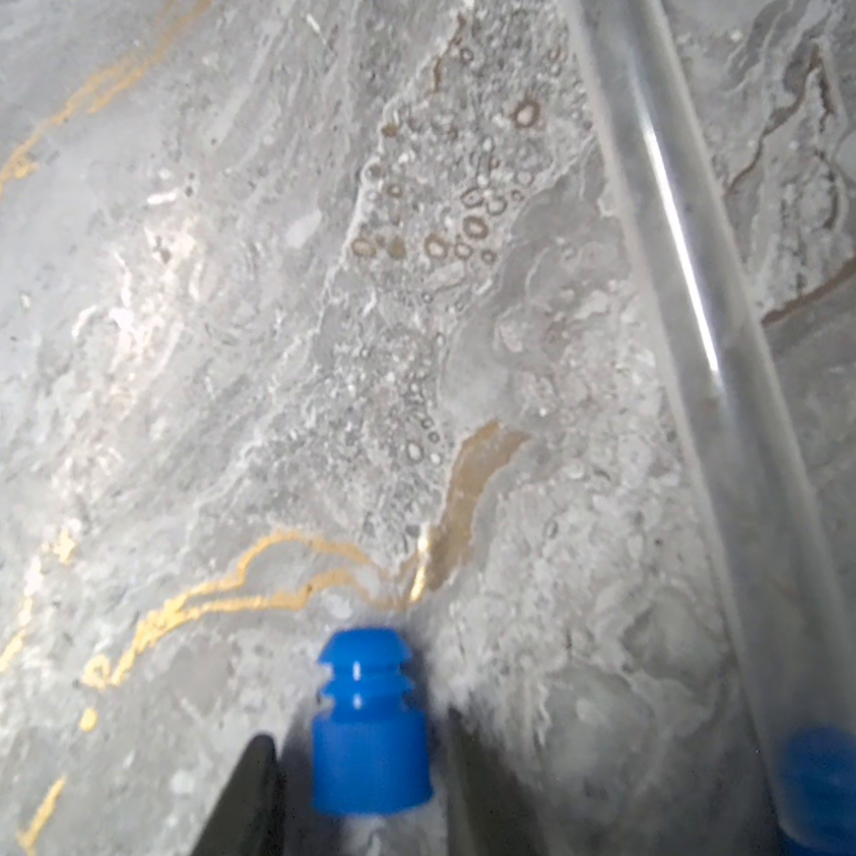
To grasp the blue stopper, the gripper must open about 0.6 in.
Looking through the camera, the blue stopper is about 3.6 in away.
The test tube is at a depth of 4.2 in.
